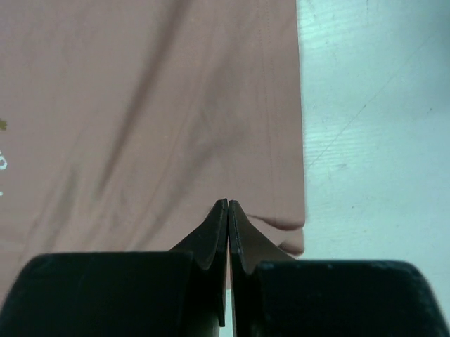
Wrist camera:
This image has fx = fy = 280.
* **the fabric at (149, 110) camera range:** 22.0 centimeters
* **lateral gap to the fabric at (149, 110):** Left by 6.4 centimeters
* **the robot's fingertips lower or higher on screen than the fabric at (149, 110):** Lower
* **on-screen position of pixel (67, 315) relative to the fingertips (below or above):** Below
